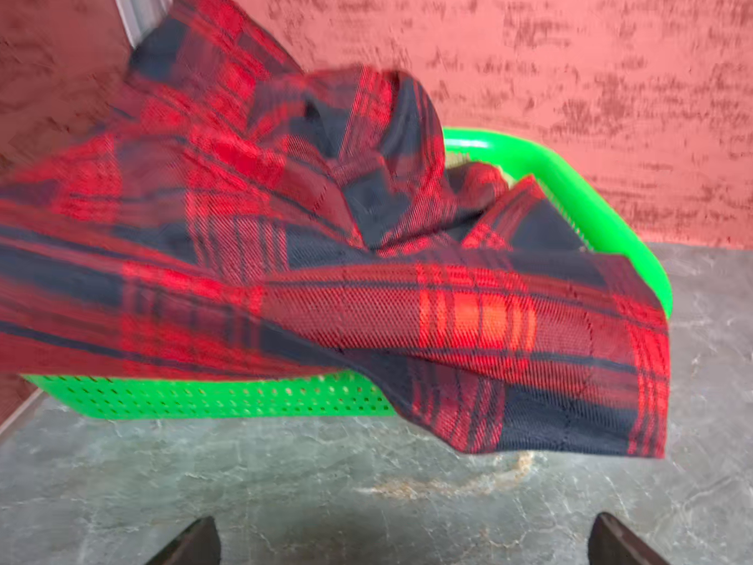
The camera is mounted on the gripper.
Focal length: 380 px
Prompt: Along the gripper's pointing axis, does a displacement of 7 cm bring the fingertips beyond the plane level with the green perforated basket @ (342,393)?
Response: No.

Prompt: Should the gripper translate right or left in the image frame to increase separation from the cloth @ (253,233)?
Response: Right.

Prompt: Should the cloth @ (253,233) go down or up in the frame in order to reach the green perforated basket @ (342,393)?
Response: Down.

Prompt: Looking at the picture, is the green perforated basket @ (342,393) to the right or to the left of the fingertips?
Response: Left.

Prompt: Looking at this image, if the gripper moves 5 cm forward, will the fingertips travel beyond the cloth @ (253,233)?
Response: No.

